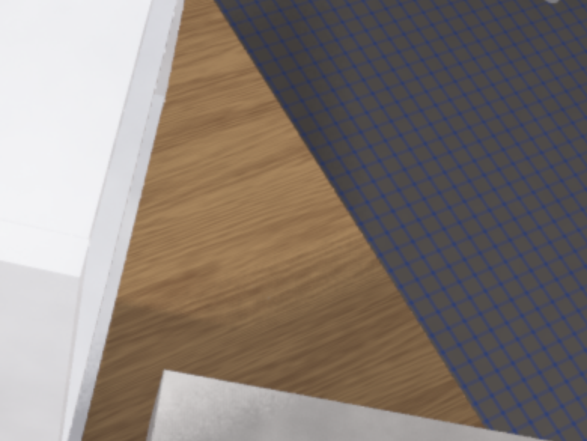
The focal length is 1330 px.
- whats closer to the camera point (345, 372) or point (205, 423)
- Point (205, 423).
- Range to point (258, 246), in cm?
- 100.6 centimeters.
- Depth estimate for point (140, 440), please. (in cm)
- 90.7 centimeters.
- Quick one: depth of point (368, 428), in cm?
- 85.0 centimeters.
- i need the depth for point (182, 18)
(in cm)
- 110.9 centimeters.
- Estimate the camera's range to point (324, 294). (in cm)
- 99.6 centimeters.
